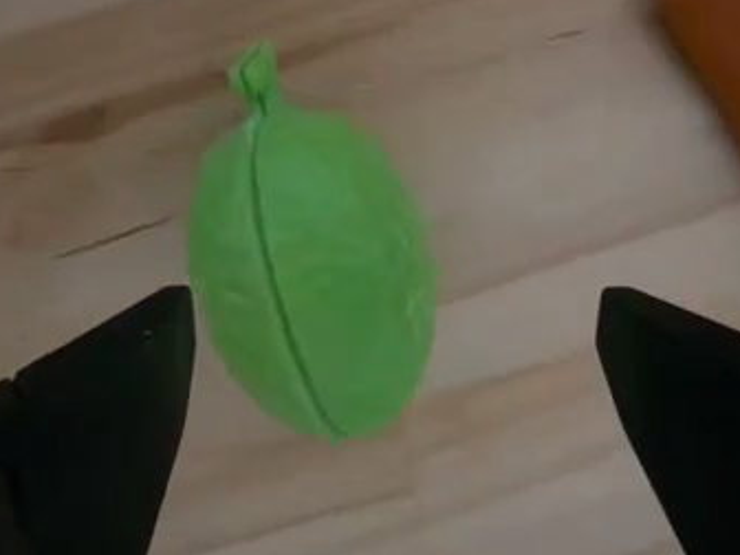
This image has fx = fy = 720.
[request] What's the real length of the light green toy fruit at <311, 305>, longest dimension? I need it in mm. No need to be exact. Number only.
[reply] 85
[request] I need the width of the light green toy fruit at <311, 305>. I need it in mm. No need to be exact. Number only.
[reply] 46
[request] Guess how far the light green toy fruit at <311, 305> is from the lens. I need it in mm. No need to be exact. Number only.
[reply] 133
